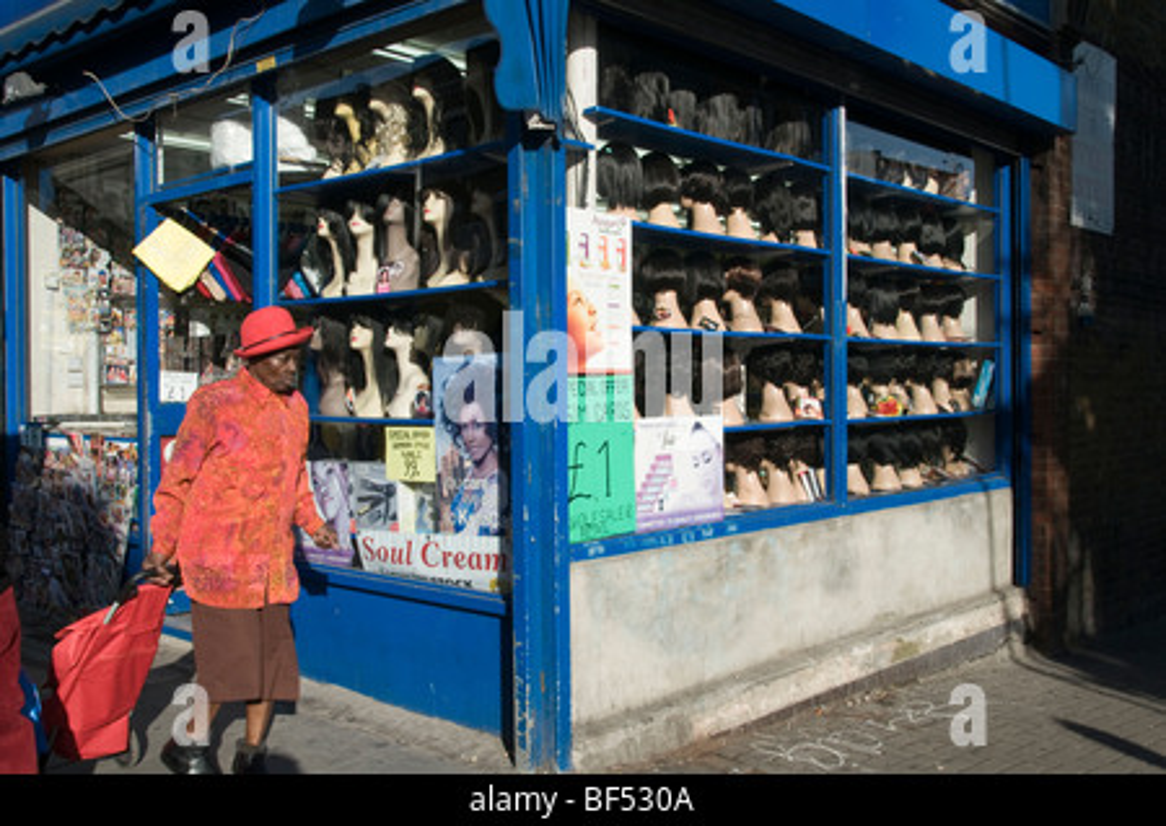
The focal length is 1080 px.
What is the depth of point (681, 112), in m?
5.363
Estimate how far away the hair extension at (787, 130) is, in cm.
587.9
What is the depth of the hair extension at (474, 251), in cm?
501.6
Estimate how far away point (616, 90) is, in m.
4.971
